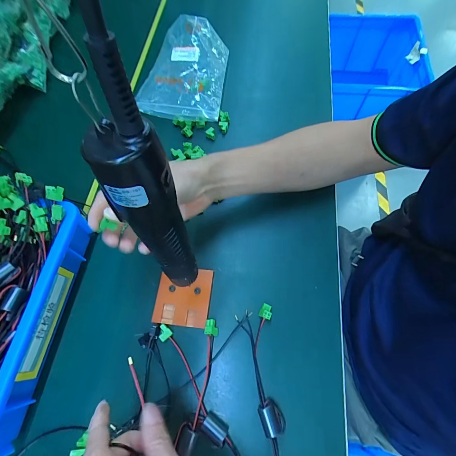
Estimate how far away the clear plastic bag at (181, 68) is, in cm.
50.6
